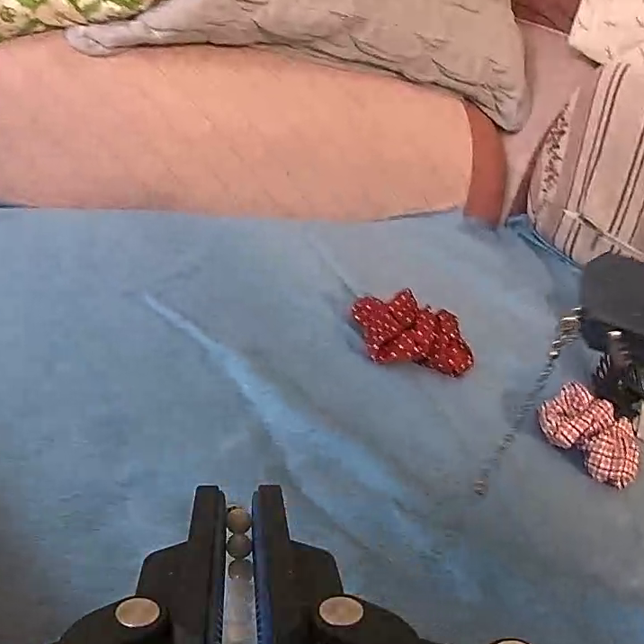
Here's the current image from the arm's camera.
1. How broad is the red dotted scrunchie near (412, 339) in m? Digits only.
0.091
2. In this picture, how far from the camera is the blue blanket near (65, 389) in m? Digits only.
0.317
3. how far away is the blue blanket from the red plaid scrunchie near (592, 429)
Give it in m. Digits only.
0.363
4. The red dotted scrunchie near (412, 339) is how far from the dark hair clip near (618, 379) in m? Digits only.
0.228
